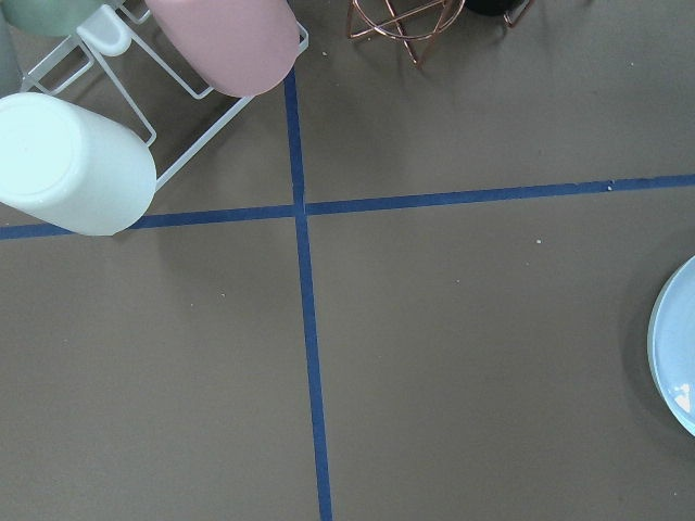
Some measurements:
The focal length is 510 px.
range the point at (104, 66) to the plate at pixel (678, 357) = 50.7 cm
range to the plate at pixel (678, 357) = 42.2 cm
closer to camera (the point at (491, 315) vs the point at (144, 149)) = the point at (144, 149)
depth reading for the point at (633, 288) = 42.8 cm
the point at (530, 486) camera distance = 41.8 cm
